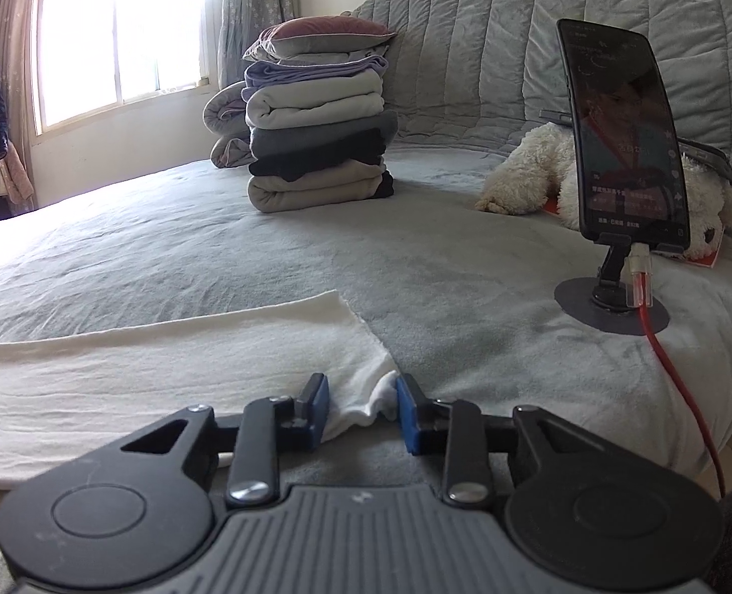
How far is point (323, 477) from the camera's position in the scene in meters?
0.12

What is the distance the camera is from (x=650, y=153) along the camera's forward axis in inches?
6.42

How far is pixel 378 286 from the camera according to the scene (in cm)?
25.1

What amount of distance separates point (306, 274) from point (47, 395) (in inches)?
8.01

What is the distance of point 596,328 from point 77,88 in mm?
3167

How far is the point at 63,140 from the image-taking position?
5.995 feet

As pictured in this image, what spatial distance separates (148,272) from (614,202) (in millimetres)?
376

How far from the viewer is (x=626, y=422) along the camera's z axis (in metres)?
0.12

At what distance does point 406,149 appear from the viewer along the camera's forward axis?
2.670 feet

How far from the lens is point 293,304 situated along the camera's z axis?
0.22 meters

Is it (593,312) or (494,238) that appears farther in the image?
(494,238)

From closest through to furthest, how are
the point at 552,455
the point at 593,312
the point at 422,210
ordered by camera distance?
1. the point at 552,455
2. the point at 593,312
3. the point at 422,210

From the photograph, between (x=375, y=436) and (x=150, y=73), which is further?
(x=150, y=73)

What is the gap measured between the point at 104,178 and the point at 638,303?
9.423 ft

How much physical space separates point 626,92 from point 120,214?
0.82 metres

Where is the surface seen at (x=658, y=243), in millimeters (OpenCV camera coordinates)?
(164, -29, 160)

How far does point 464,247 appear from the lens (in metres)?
0.30

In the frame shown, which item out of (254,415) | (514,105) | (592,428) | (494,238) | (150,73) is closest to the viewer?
(254,415)

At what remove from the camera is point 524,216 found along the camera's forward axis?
1.237 feet

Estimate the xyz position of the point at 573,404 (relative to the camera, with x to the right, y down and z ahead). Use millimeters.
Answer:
(87, 45, 135)

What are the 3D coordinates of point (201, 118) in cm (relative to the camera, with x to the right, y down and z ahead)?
(-114.7, -124.9, 221.4)

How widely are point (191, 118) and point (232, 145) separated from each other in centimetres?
162.1
